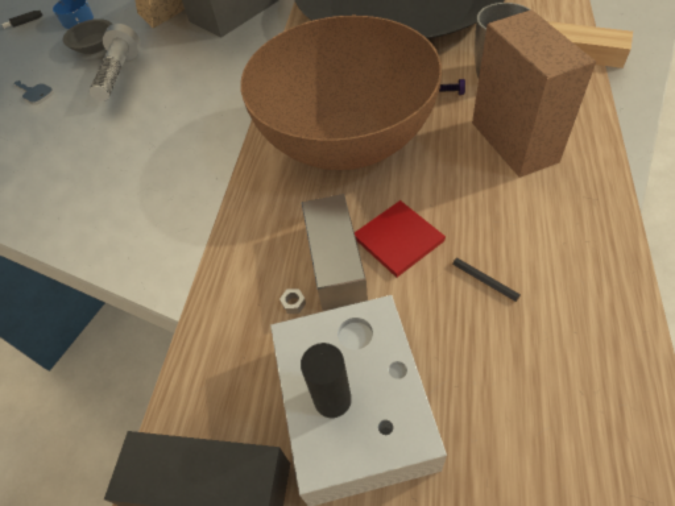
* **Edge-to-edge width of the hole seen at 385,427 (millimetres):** 9
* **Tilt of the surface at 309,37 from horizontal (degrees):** 81
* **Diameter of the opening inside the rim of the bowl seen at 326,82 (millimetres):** 161
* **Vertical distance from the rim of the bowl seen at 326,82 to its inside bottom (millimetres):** 72
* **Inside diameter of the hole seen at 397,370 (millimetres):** 11
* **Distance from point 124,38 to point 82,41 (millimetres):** 87
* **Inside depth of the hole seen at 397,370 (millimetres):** 4
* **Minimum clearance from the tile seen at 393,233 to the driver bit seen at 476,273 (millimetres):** 19
